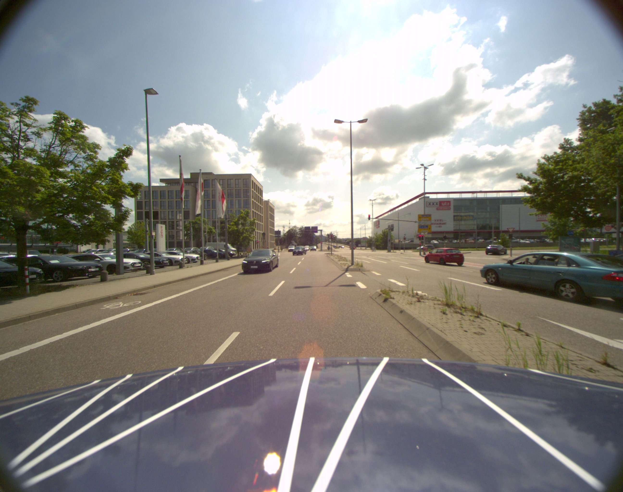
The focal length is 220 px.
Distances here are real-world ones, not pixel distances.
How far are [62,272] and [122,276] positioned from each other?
7.86 ft

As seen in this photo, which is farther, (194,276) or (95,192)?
(194,276)

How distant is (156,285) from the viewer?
9.84 meters

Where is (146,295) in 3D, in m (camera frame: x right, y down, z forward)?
(-6.37, 1.80, 8.40)

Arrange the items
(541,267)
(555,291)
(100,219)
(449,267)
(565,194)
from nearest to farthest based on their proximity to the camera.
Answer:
(555,291), (541,267), (100,219), (449,267), (565,194)

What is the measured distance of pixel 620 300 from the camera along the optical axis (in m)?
5.17

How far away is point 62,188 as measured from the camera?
26.5 ft

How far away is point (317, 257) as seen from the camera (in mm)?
28332

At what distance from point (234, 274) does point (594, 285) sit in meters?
14.8

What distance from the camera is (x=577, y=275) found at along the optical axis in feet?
19.8

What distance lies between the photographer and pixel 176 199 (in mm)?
76062

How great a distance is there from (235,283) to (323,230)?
49.8 meters

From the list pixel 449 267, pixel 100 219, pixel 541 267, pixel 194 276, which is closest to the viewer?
pixel 541 267

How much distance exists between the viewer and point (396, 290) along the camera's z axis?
804cm

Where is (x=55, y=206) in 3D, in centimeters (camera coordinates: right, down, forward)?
(-1089, -176, 925)

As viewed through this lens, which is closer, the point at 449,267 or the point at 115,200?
the point at 115,200

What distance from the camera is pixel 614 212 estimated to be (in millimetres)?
17683

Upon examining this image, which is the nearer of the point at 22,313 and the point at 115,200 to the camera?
the point at 22,313

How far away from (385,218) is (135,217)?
8344 cm

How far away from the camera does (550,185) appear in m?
21.3

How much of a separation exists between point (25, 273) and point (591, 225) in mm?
39598

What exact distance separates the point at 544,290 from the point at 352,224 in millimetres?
9902

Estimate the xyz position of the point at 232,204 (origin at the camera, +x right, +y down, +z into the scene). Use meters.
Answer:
(-27.50, -15.00, 74.95)
